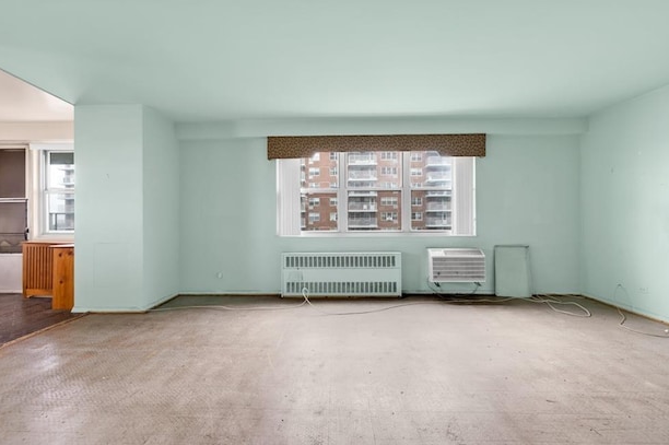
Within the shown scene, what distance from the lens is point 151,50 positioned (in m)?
2.83

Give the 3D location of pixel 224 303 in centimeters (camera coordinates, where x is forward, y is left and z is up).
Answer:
(473, 146, -108)

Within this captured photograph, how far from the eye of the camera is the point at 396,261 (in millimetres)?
5028

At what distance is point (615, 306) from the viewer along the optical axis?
4459mm

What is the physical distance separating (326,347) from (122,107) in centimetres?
364

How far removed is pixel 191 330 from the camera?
11.7ft

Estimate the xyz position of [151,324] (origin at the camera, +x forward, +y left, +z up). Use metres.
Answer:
(3.80, 1.97, -1.09)

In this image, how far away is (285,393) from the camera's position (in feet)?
7.48

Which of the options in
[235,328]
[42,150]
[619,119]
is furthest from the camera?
[42,150]

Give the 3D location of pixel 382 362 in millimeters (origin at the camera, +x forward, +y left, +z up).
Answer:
(2783, -368, -1087)

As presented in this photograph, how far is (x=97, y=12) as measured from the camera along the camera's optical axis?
7.43 ft

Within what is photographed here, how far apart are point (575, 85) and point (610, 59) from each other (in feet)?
2.11

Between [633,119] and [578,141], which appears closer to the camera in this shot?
[633,119]

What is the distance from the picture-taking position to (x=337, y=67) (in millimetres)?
3167

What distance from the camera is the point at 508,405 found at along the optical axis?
216cm

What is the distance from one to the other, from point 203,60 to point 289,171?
2.37m

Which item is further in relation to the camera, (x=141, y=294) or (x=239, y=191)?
(x=239, y=191)

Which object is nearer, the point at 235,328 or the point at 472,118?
the point at 235,328

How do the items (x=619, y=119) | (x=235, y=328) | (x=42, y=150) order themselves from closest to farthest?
(x=235, y=328), (x=619, y=119), (x=42, y=150)

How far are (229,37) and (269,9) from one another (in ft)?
1.66

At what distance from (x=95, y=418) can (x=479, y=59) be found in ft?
12.2

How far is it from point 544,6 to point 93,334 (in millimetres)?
4576

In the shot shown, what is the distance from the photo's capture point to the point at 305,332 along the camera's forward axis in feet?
11.5
